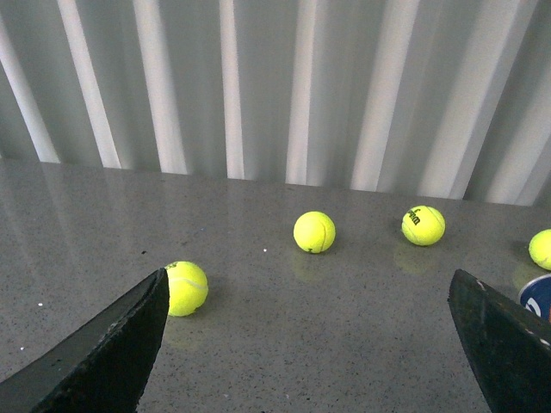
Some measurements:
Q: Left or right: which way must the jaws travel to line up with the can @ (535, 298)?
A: Right
